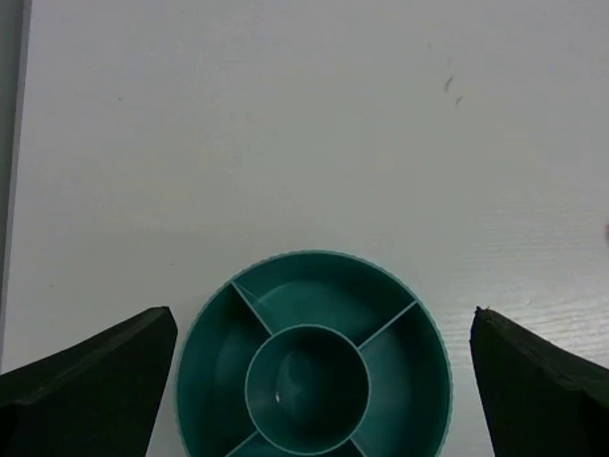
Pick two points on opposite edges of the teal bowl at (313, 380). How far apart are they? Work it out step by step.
Physical size ≈ 14.7 cm
Edge pixels: (177, 393), (450, 393)
Size in the image = 450 - 177 = 273 px
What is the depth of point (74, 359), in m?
0.102
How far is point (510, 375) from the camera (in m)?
0.115
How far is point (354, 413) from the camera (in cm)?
26.6
